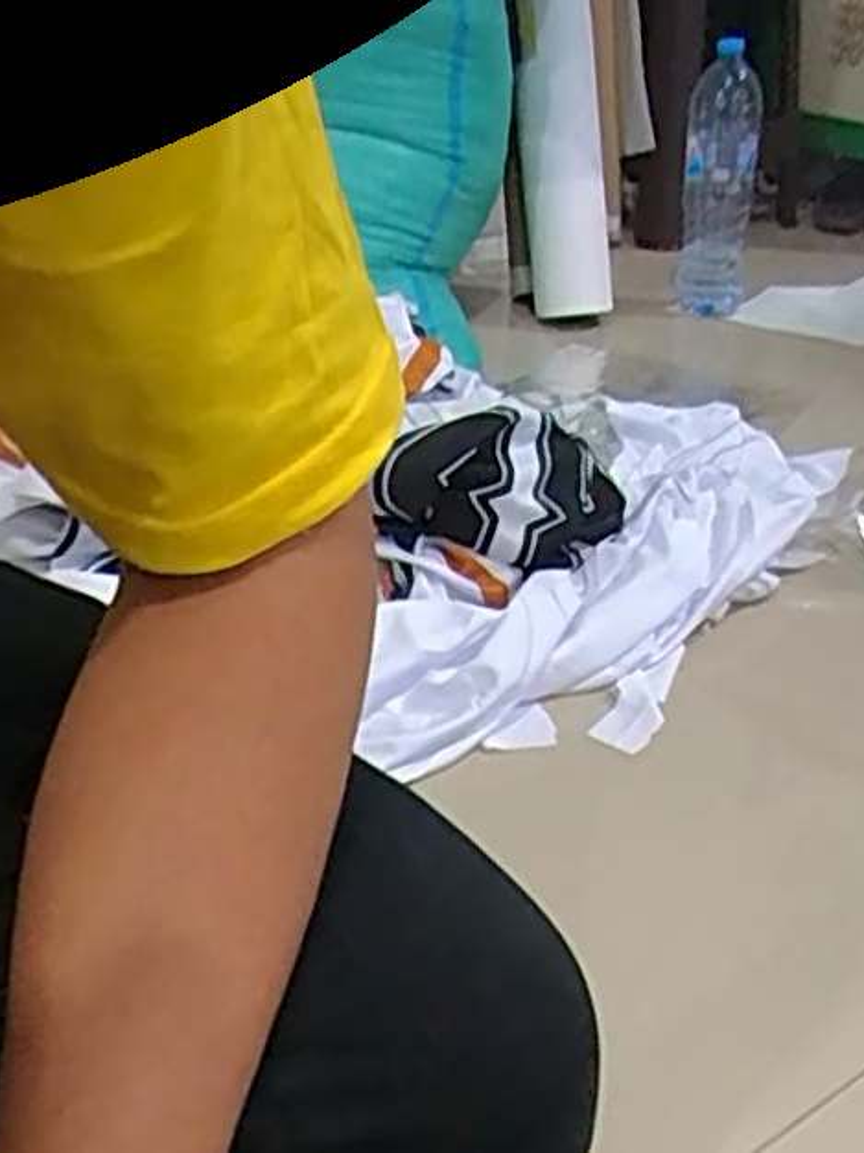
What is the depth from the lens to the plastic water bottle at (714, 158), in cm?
144.7
